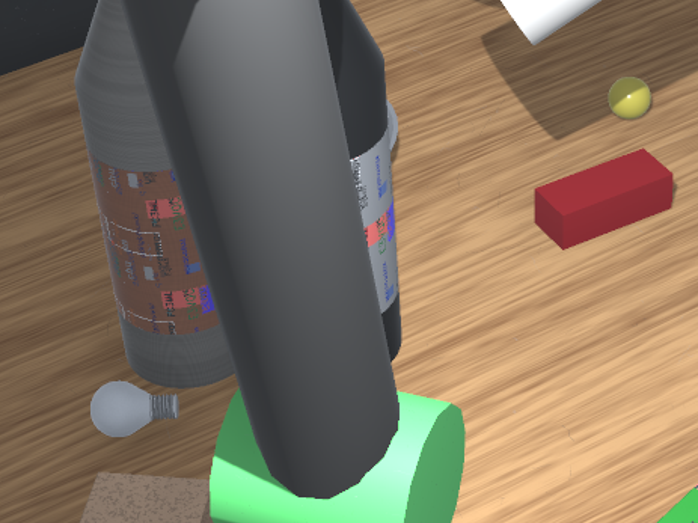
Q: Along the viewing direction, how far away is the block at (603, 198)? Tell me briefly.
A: The estimated depth of the block at (603, 198) from the camera is 110.1cm.
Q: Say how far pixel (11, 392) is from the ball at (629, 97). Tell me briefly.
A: The distance separating pixel (11, 392) and the ball at (629, 97) is roughly 43.9cm.
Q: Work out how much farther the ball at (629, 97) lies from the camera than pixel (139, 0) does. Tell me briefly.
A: With pixel (139, 0) set to zero depth, the ball at (629, 97) sits at 66.5cm.
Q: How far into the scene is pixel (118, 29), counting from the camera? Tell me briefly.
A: The distance between the lens and pixel (118, 29) is 90.7cm.
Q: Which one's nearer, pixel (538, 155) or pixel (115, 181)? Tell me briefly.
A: Of the two, pixel (538, 155) and pixel (115, 181), the one nearest the camera is pixel (115, 181).
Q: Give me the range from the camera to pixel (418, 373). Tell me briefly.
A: From the viewpoint of this photo, pixel (418, 373) is 103.0cm away.
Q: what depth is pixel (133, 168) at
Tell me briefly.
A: The z-distance from the camera to pixel (133, 168) is 93.9cm.
